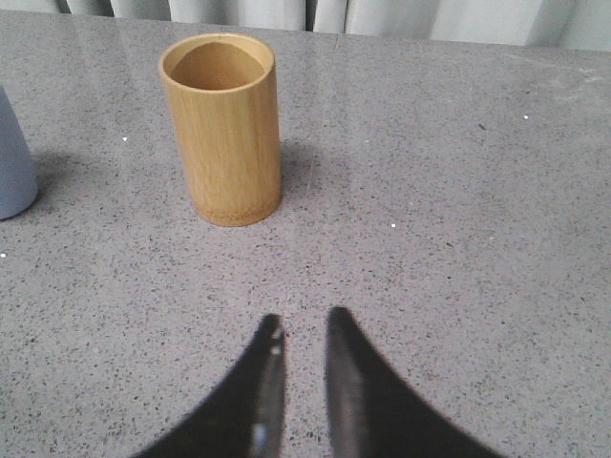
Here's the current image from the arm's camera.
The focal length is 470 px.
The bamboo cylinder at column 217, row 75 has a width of 7.3 cm.
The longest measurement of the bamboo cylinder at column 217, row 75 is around 14.8 cm.
